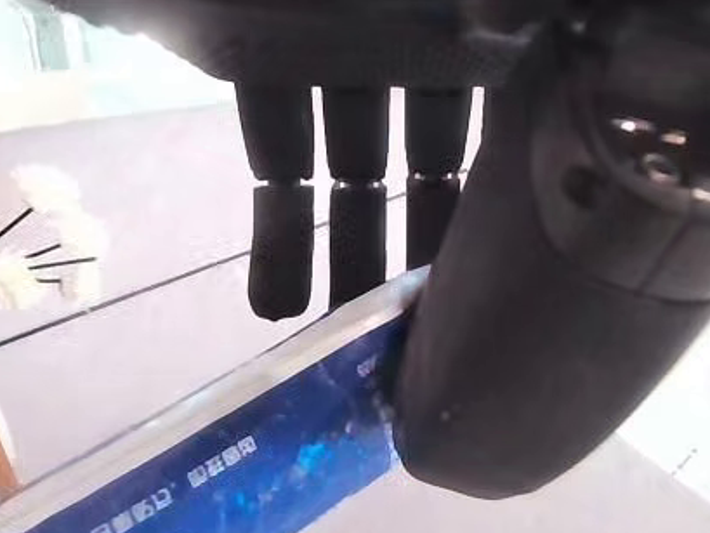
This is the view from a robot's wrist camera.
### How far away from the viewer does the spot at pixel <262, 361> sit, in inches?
About 4 inches.

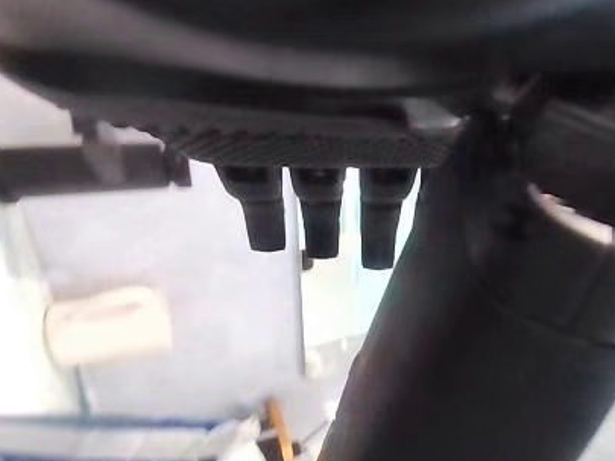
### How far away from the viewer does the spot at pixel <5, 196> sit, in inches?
About 18 inches.

